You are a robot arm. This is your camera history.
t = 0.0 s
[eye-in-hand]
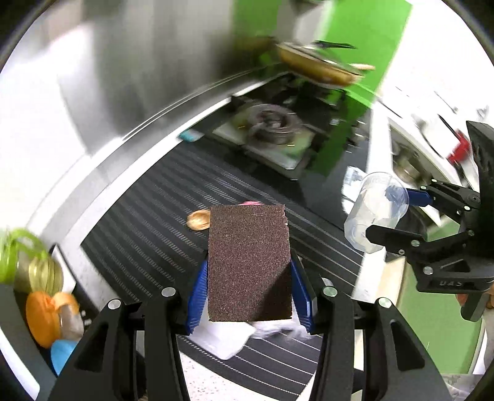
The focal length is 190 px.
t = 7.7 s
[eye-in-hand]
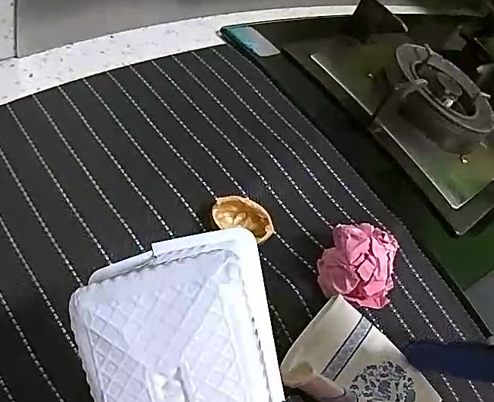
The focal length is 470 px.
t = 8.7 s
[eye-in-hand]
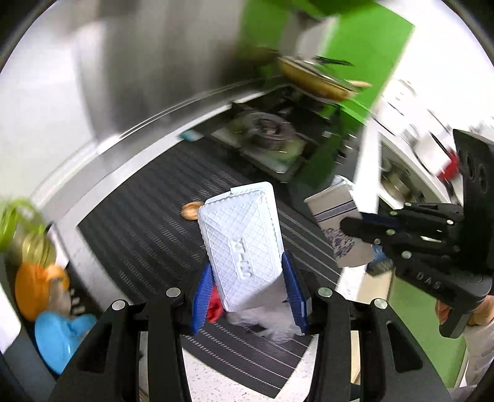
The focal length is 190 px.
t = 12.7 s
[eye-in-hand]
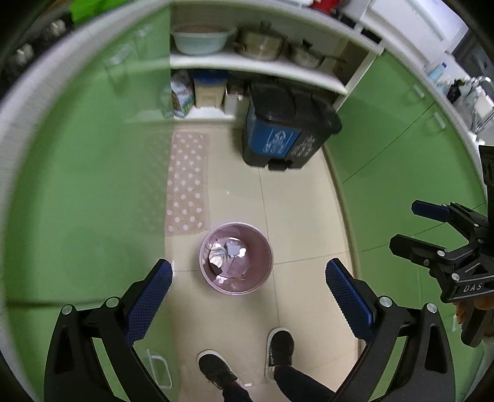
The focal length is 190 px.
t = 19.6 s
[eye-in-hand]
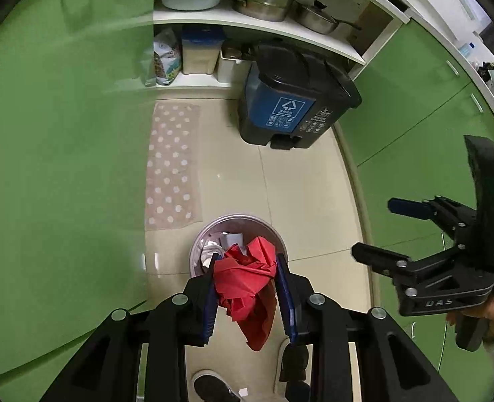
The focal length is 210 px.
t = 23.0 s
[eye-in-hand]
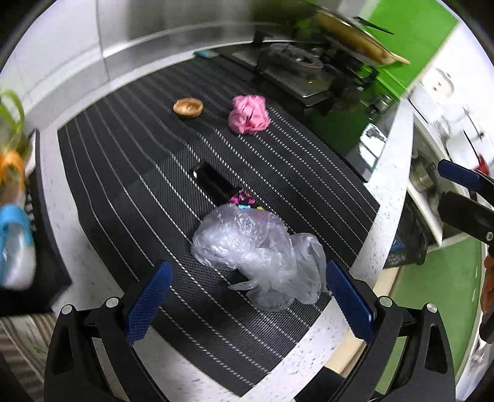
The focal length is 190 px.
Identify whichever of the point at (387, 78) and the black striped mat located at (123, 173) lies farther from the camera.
Of the two, the point at (387, 78) and the black striped mat located at (123, 173), the farther is the point at (387, 78).
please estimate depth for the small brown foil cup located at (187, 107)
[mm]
From the lens, the small brown foil cup located at (187, 107) is about 205 millimeters away.
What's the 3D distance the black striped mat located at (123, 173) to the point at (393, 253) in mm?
The Euclidean distance from the black striped mat located at (123, 173) to the point at (393, 253) measures 1298 millimeters.
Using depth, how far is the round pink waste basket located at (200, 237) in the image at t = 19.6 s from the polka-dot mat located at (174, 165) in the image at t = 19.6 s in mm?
The round pink waste basket located at (200, 237) in the image at t = 19.6 s and the polka-dot mat located at (174, 165) in the image at t = 19.6 s sit about 429 millimeters from each other.
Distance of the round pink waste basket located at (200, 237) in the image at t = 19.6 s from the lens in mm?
The camera is separated from the round pink waste basket located at (200, 237) in the image at t = 19.6 s by 417 millimeters.
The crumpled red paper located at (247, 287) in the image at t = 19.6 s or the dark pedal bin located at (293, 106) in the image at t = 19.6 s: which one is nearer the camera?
Weighing the crumpled red paper located at (247, 287) in the image at t = 19.6 s against the dark pedal bin located at (293, 106) in the image at t = 19.6 s for camera distance, the nearer is the crumpled red paper.
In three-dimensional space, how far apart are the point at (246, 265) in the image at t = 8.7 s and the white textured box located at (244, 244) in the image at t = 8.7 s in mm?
The distance of the point at (246, 265) in the image at t = 8.7 s from the white textured box located at (244, 244) in the image at t = 8.7 s is about 12 millimeters.
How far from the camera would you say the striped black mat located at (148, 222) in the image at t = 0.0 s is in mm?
The range from the camera to the striped black mat located at (148, 222) in the image at t = 0.0 s is 278 millimeters.
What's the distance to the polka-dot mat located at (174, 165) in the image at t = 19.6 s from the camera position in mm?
Measured from the camera, the polka-dot mat located at (174, 165) in the image at t = 19.6 s is 743 millimeters away.
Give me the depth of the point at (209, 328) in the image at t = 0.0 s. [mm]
From the lens, the point at (209, 328) in the image at t = 0.0 s is about 168 millimeters away.
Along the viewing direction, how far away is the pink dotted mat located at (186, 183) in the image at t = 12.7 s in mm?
The pink dotted mat located at (186, 183) in the image at t = 12.7 s has a depth from the camera of 860 millimeters.
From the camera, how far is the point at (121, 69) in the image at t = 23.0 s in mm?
The image puts the point at (121, 69) in the image at t = 23.0 s at a depth of 220 millimeters.
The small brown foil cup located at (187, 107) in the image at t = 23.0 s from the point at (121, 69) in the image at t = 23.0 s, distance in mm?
Going straight from the small brown foil cup located at (187, 107) in the image at t = 23.0 s to the point at (121, 69) in the image at t = 23.0 s covers 209 millimeters.
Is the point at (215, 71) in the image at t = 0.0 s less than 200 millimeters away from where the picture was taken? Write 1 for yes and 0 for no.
0
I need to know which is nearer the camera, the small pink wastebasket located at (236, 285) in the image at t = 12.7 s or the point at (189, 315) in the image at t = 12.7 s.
From the camera's viewpoint, the closer of the small pink wastebasket located at (236, 285) in the image at t = 12.7 s and the point at (189, 315) in the image at t = 12.7 s is the small pink wastebasket located at (236, 285) in the image at t = 12.7 s.
